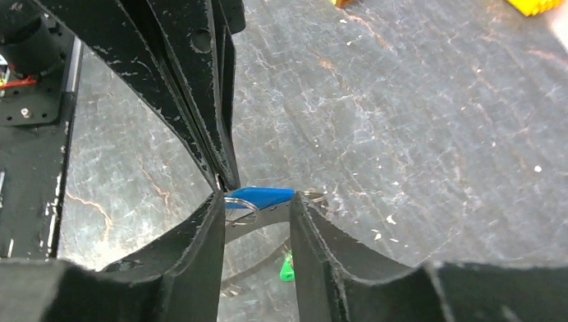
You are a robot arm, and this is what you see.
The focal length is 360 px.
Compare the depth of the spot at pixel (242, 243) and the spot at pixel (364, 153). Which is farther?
spot at pixel (364, 153)
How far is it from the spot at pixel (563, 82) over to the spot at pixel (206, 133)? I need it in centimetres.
57.0
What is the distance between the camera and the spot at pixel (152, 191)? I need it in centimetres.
38.4
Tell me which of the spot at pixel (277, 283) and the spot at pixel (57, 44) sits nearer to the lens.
spot at pixel (277, 283)
